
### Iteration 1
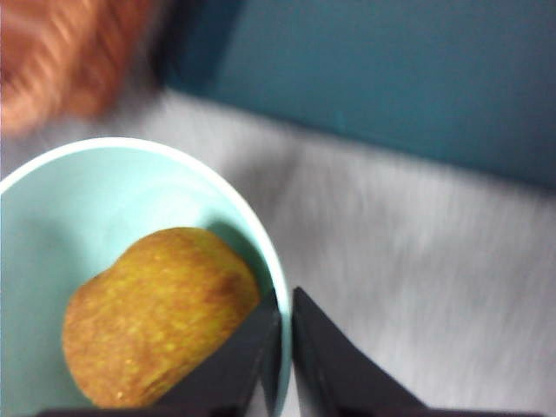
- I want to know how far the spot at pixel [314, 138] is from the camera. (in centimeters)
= 20.8
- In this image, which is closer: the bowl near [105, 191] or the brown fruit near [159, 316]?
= brown fruit
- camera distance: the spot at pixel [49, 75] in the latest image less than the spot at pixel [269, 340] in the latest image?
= No

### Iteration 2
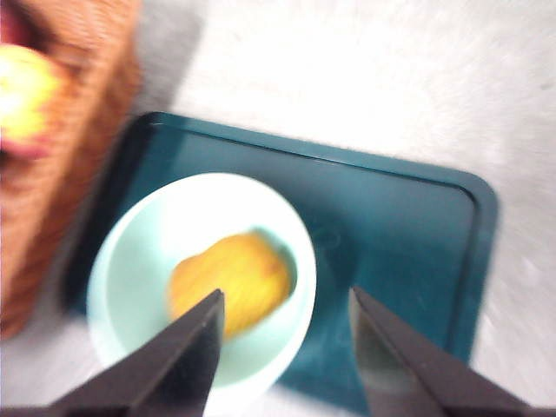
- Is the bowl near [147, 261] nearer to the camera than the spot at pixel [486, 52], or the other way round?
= bowl near [147, 261]

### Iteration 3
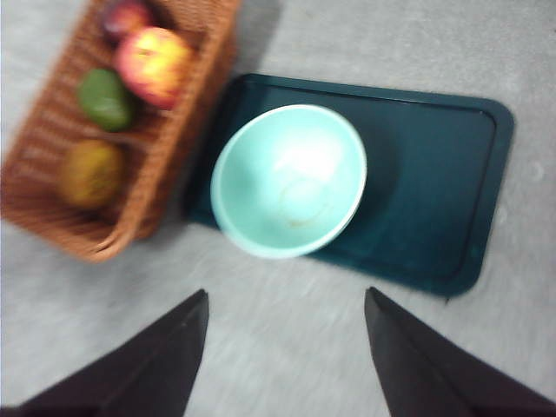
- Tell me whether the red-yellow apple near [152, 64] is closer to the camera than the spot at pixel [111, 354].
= No
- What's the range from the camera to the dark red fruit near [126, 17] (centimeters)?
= 40.0
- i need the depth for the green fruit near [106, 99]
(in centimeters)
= 38.0
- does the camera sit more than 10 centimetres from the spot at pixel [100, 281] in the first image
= Yes
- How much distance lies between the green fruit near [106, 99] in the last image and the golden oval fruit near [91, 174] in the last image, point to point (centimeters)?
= 7.5
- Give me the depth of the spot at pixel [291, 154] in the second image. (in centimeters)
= 27.8
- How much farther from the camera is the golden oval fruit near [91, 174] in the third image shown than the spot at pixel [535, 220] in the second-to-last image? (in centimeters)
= 12.7
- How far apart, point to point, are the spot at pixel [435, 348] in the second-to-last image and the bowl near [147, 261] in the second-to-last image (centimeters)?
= 19.4
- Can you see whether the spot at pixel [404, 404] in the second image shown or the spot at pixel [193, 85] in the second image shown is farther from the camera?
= spot at pixel [193, 85] in the second image shown
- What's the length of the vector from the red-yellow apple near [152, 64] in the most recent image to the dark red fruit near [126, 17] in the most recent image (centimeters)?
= 9.0
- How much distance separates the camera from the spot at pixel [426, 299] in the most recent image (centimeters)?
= 29.4
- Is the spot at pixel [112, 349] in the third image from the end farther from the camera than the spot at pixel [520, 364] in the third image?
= No
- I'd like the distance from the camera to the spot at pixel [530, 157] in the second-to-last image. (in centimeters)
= 25.0
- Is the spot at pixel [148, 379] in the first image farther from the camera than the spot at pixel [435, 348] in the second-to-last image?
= Yes
